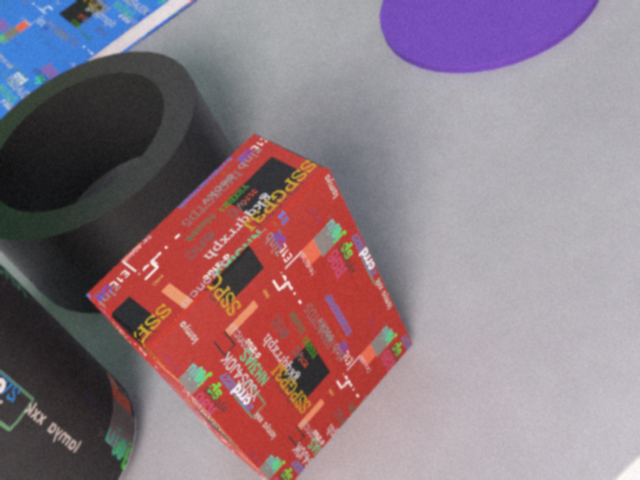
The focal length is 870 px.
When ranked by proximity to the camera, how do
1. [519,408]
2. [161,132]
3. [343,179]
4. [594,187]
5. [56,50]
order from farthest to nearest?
[56,50], [343,179], [161,132], [594,187], [519,408]

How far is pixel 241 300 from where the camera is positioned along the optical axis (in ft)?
0.729

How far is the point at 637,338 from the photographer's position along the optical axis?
26.3cm

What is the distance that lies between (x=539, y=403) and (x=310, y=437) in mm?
70

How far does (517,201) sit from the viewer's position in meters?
0.312

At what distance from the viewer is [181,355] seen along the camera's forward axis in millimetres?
215

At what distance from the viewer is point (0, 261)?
0.390 metres

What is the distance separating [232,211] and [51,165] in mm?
185

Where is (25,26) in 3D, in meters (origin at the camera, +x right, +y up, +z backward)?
(-0.170, 0.123, -0.500)

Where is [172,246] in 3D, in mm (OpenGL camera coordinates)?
(-38, -2, -226)

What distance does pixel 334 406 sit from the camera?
0.886 feet

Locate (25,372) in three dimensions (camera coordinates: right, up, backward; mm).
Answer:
(-84, -38, -249)

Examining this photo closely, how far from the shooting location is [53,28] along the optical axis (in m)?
0.488

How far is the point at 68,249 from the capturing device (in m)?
0.316

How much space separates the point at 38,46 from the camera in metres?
0.480

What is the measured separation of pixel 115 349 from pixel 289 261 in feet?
0.427

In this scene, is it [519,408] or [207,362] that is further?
[519,408]

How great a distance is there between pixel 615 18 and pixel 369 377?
0.187 m

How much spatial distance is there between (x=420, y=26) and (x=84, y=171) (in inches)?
6.52

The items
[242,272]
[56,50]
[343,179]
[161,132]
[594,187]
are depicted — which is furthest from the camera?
[56,50]

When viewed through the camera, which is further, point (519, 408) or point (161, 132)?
point (161, 132)

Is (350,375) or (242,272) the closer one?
(242,272)

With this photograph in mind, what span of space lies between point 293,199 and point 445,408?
0.091 metres
